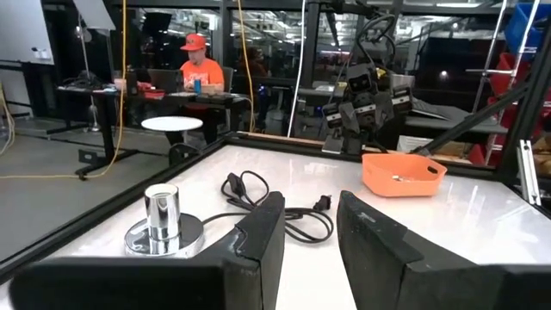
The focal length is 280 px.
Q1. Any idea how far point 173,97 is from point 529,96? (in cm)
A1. 208 centimetres.

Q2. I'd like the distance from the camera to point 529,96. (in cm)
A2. 59 centimetres.

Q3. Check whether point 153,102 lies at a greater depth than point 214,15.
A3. No.

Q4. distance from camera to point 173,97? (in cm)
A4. 214 centimetres.

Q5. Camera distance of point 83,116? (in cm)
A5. 356 centimetres.

